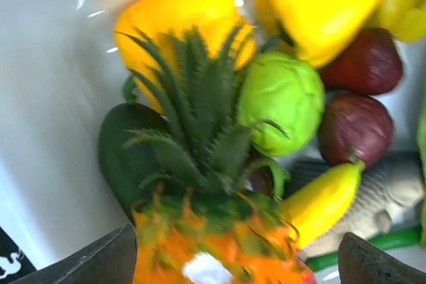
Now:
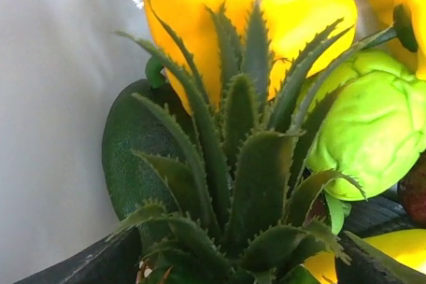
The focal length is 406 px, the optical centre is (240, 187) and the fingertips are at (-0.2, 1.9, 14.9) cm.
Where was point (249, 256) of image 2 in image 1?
[213, 164]
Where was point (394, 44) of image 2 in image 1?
[282, 45]
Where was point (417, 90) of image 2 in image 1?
[300, 66]
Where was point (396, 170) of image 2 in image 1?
[304, 124]
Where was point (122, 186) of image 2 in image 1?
[118, 172]
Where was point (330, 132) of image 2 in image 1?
[250, 103]
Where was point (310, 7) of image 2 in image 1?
[218, 26]
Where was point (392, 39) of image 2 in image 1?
[280, 42]
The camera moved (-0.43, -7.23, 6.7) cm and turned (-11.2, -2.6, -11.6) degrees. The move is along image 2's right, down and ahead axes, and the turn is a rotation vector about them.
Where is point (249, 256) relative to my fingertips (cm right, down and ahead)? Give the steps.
Same point in image 1: (213, 164)
Lens distortion: small
Without the rotation = (213, 164) rotated by (11.2, 2.6, 11.6) degrees = (244, 80)
Shift in y = 80 − 256 = -176 px
Pixels from centre = 80 − 187 = -107 px
Depth = (focal length × move down − pixels from centre × move ahead) / shift = (406 × (-7.23) − (-107) × 6.7) / (-176) = (-2935.38 − (-716.9)) / (-176) = -2218.48 / (-176) = 12.6 cm
Right of the camera = (x − centre x) × depth / focal length = (249 − 240) × 12.6 / 406 = 0.3 cm
Down from the camera = (y − centre y) × depth / focal length = (256 − 187) × 12.6 / 406 = 2.1 cm
Offset = (right, down, depth) − fingertips = (0.3, 2.1, 12.6) − (-0.2, 1.9, 14.9) = (0.5, 0.2, -2.3) cm
Between the fingers? maybe
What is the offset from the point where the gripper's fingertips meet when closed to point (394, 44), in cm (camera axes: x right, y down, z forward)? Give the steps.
Same point in image 1: (282, 45)
Lens distortion: small
Without the rotation = (282, 45) rotated by (11.2, 2.6, 11.6) degrees = (345, -38)
Shift in y = -38 − 44 = -82 px
Pixels from centre = -38 − 187 = -225 px
Depth = (focal length × move down − pixels from centre × move ahead) / shift = (406 × (-7.23) − (-225) × 6.7) / (-82) = (-2935.38 − (-1507.5)) / (-82) = -1427.88 / (-82) = 17.4 cm
Right of the camera = (x − centre x) × depth / focal length = (394 − 240) × 17.4 / 406 = 6.6 cm
Down from the camera = (y − centre y) × depth / focal length = (44 − 187) × 17.4 / 406 = -6.1 cm
Offset = (right, down, depth) − fingertips = (6.6, -6.1, 17.4) − (-0.2, 1.9, 14.9) = (6.8, -8.0, 2.5) cm
Between the fingers? no
